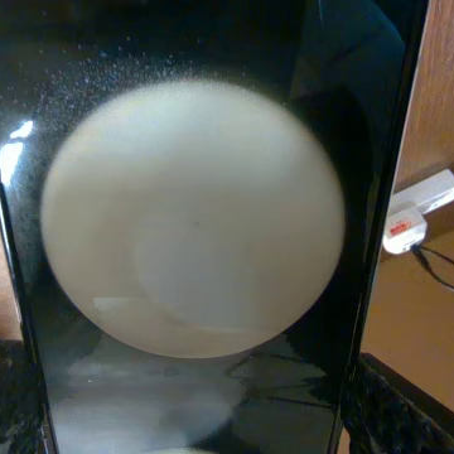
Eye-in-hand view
To aim straight at the phone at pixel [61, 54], how far up or down in the gripper's own frame should the gripper travel, in centimetres? Round it. Reply in plain English.
To line the gripper up with the phone in its own frame, it must move 7 centimetres up.
For alignment with the phone, is a rightward move of the end effector required?
No.
Along the viewing direction, how far away is the phone, in centimetres? Round it. Reply in plain English.
From where the picture was taken, the phone is about 7 centimetres away.
